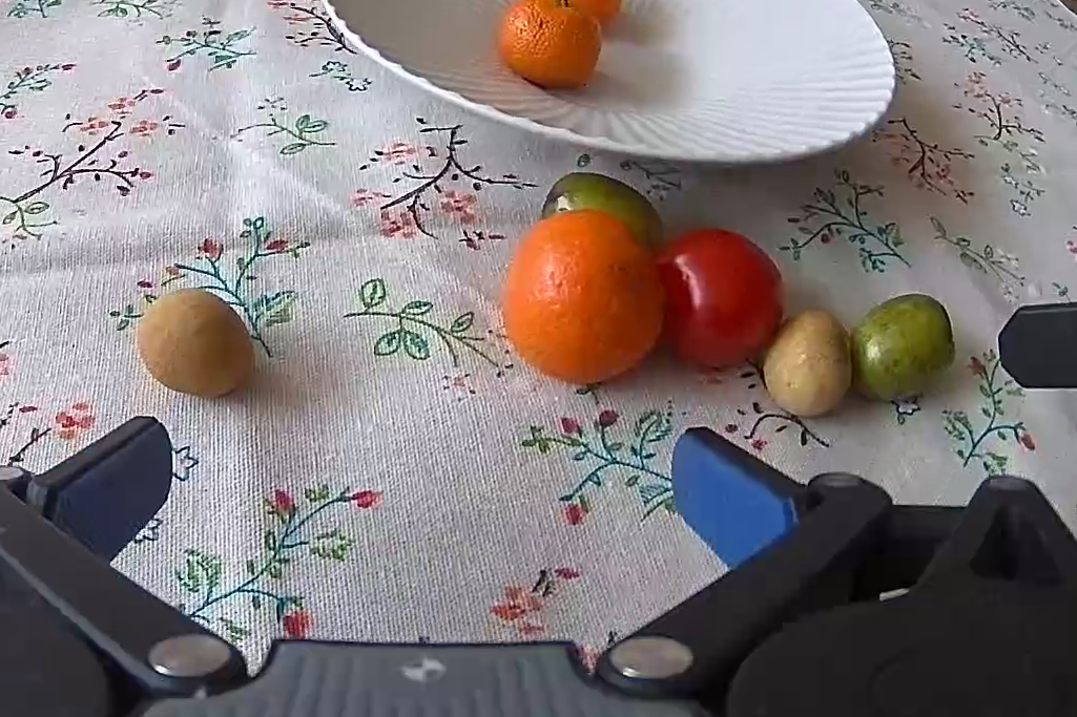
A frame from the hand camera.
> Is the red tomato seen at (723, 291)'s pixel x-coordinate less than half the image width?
no
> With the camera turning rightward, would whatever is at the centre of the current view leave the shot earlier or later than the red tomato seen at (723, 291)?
earlier
